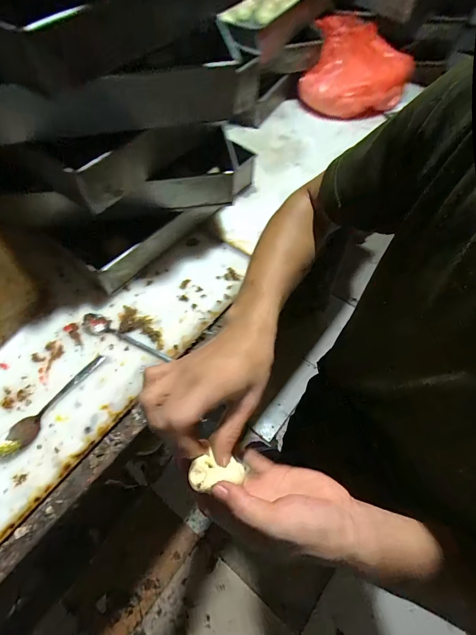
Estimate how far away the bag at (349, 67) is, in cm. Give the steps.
Endpoints: (301, 75), (412, 75)
Real size: about 28.7 cm
Apparent size = 412 - 301 = 111 px
Focal length: about 330 px
Depth = focal length * real size / apparent size = 330 * 28.7 / 111 = 85.3 cm
